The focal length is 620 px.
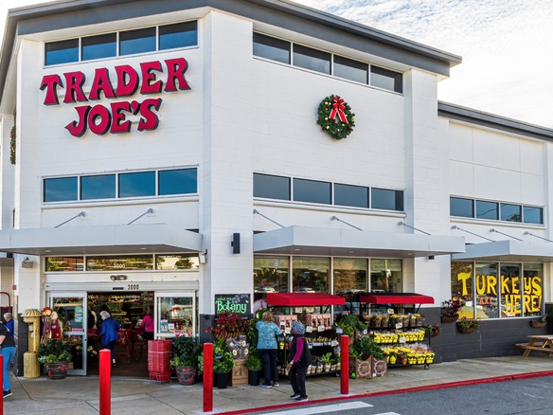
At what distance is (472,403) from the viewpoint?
12374mm

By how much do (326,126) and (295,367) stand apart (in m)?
7.30

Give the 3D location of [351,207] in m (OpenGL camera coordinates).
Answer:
(2.16, 0.01, -17.61)

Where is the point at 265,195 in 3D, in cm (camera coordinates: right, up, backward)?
(-28, 31, -1617)

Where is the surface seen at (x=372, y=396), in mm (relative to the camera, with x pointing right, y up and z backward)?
(2022, -3974, -12915)

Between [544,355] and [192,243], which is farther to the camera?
[544,355]

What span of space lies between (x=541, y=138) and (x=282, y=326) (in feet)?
44.1

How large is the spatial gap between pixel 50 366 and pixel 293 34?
34.6 ft

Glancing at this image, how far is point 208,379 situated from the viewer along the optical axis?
37.2 ft

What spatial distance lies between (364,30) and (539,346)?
1138 centimetres

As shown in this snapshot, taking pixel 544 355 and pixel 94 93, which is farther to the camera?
pixel 544 355

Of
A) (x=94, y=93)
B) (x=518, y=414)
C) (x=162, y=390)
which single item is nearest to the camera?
(x=518, y=414)

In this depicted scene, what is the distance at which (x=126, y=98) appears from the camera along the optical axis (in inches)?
626

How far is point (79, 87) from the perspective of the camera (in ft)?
52.4

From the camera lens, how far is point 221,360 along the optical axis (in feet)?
45.2

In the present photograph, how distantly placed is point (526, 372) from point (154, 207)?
1069 centimetres

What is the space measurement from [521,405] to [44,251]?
1131cm

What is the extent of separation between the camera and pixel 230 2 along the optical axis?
615 inches

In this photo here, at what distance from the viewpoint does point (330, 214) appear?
56.3 ft

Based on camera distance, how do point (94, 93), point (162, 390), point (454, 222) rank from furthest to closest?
point (454, 222) > point (94, 93) > point (162, 390)

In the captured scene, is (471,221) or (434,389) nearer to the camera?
(434,389)

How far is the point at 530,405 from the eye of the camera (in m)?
12.1

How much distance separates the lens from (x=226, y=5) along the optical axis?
15559 mm
